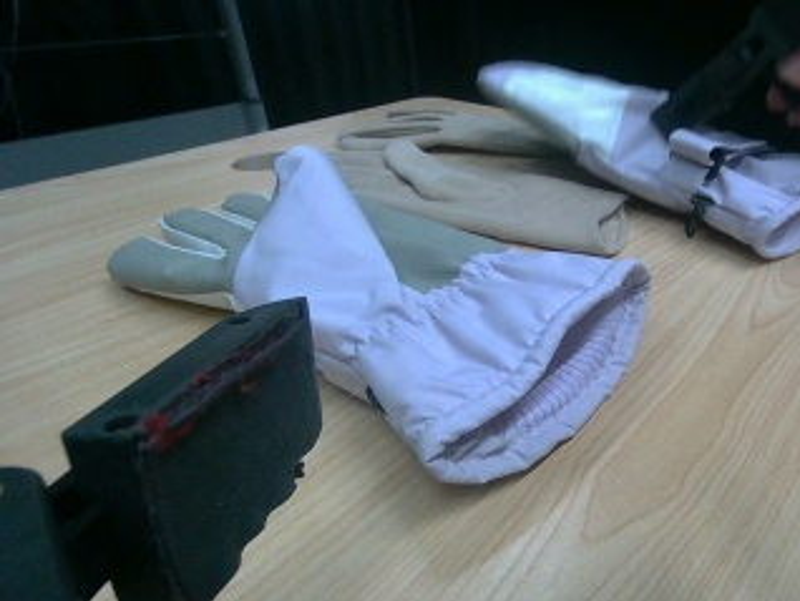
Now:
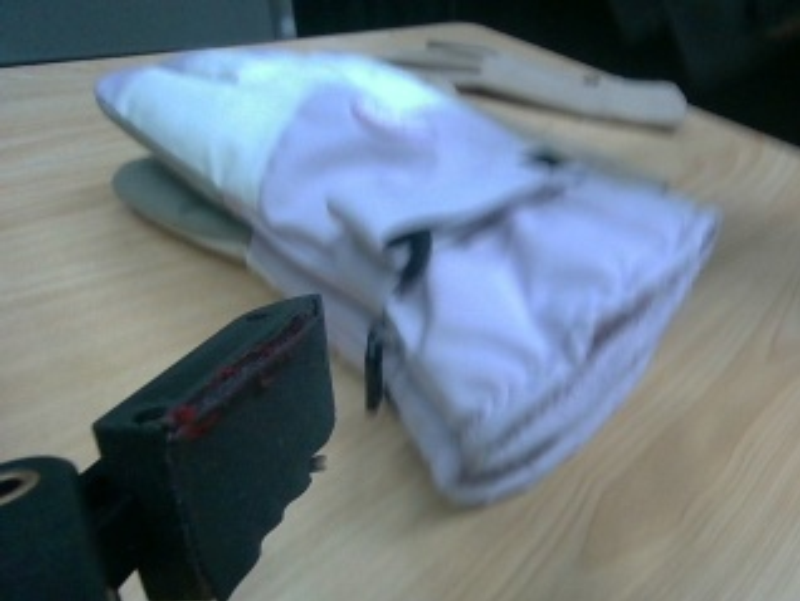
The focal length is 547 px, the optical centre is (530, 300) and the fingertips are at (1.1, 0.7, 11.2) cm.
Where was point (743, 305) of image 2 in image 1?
[721, 284]
